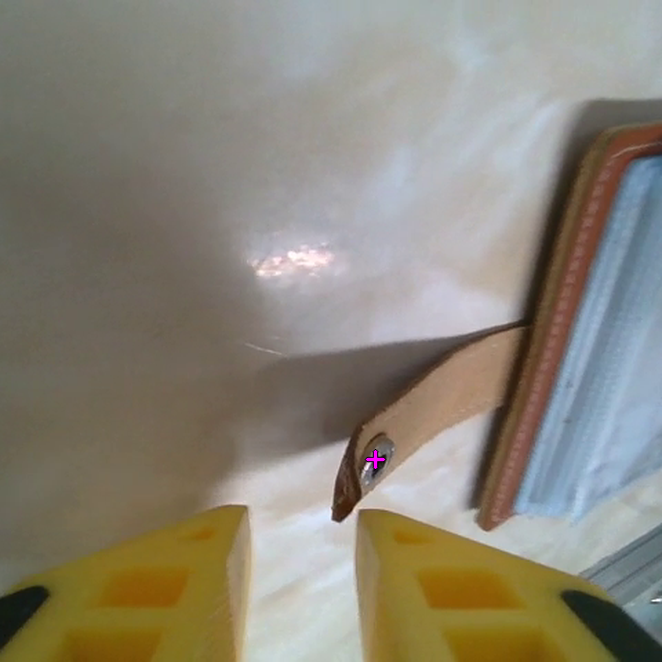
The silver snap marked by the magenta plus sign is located 2 cm from the end effector's fingertips.
